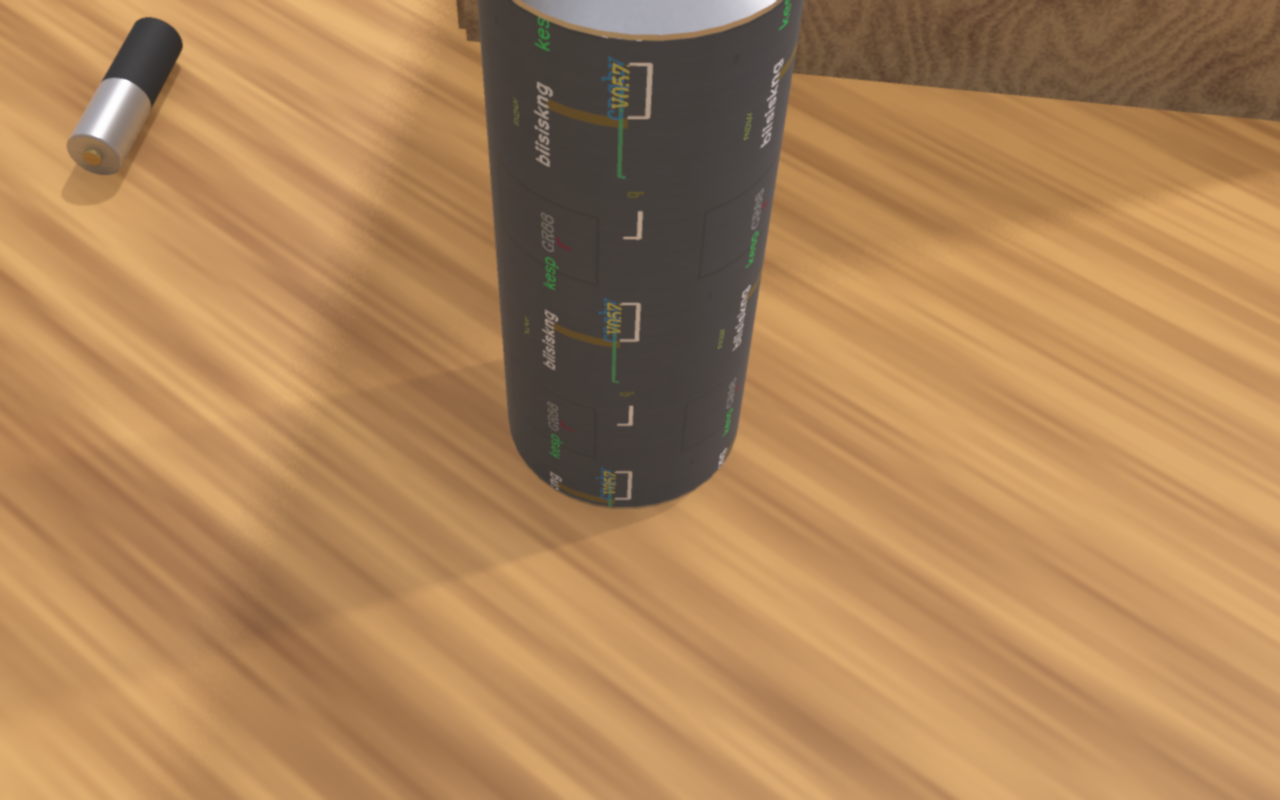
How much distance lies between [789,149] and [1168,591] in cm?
15.6

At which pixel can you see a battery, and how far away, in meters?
(125,97), 0.357 meters

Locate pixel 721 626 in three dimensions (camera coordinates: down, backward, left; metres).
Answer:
(0.048, -0.282, -0.017)

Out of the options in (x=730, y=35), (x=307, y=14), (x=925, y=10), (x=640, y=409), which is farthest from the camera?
(x=307, y=14)

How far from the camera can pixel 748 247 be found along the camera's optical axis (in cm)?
24.4

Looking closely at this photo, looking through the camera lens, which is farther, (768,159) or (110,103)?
(110,103)

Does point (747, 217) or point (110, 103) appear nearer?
point (747, 217)

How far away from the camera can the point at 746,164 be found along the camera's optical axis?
0.22 metres

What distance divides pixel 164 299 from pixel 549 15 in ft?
0.57

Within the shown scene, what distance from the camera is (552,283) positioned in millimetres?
243

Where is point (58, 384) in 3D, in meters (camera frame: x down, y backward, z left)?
(-0.004, -0.315, 0.136)

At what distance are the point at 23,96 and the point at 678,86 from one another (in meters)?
0.25

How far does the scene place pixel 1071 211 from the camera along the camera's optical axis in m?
0.36

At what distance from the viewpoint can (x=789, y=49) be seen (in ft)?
0.70

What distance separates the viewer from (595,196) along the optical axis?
221 millimetres

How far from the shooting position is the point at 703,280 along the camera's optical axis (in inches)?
9.47

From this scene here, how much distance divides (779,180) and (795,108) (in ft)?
0.10

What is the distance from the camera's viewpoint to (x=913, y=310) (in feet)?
1.11
